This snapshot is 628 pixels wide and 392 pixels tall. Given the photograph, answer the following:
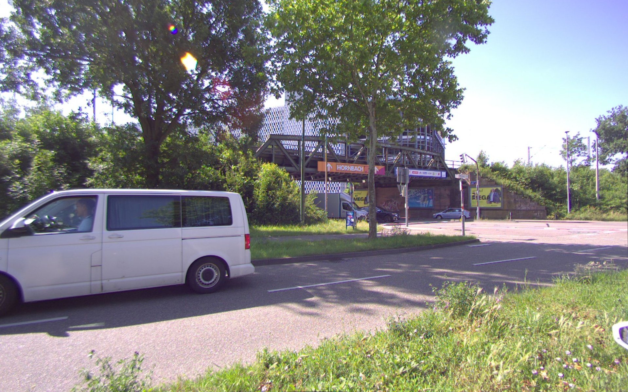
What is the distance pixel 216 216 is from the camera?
6.10m

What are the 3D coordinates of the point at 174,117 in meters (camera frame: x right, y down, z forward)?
(-8.61, -4.73, 19.55)

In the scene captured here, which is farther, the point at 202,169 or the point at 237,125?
the point at 202,169

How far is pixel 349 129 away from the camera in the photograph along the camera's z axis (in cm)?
1595

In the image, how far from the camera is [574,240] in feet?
47.2

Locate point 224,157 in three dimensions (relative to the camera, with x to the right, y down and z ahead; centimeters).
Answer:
(-703, -298, 2460)

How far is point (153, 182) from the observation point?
1896cm

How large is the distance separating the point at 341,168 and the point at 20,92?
87.0 feet

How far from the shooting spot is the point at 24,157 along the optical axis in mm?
19051

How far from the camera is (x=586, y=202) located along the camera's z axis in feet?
131

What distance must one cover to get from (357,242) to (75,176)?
17.1m

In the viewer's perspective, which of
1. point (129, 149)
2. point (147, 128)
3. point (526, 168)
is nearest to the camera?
point (129, 149)

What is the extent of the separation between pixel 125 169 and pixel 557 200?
47491mm

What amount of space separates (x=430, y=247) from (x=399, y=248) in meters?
1.54

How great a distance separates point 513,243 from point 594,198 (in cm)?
3732

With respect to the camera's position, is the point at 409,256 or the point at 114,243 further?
the point at 409,256

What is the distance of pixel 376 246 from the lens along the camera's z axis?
11417 mm

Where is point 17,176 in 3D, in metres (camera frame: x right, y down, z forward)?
(-16.71, -1.18, 17.99)

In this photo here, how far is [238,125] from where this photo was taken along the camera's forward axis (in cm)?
1784

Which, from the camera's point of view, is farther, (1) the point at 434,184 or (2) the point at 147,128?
(1) the point at 434,184

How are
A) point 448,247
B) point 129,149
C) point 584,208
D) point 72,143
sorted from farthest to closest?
1. point 584,208
2. point 72,143
3. point 129,149
4. point 448,247

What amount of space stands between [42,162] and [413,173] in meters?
35.6

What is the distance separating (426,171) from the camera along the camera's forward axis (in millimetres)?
41578
